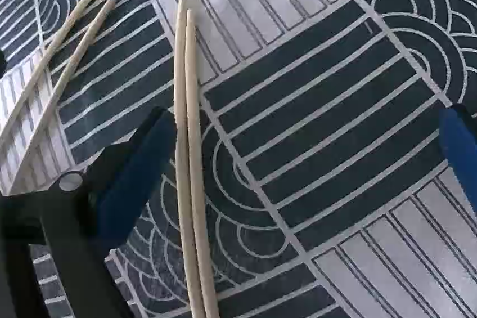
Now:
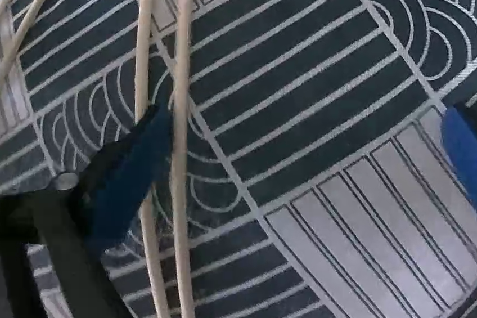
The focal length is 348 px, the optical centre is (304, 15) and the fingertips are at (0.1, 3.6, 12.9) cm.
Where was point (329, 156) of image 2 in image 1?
[375, 199]
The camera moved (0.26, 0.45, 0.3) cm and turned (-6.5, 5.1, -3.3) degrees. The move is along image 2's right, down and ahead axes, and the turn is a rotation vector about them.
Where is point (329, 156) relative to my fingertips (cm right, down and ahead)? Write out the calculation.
Match in image 1: (375, 199)
Lens distortion: too large to triangulate
Estimated depth ~ 11.1 cm
Right of the camera ~ 0.9 cm
Down from the camera ~ 4.8 cm
From the fingertips = (right, down, depth) - fingertips = (0.9, 4.8, 11.1) - (0.1, 3.6, 12.9) = (0.8, 1.2, -1.8) cm
Would the fingertips close on that exact spot? yes
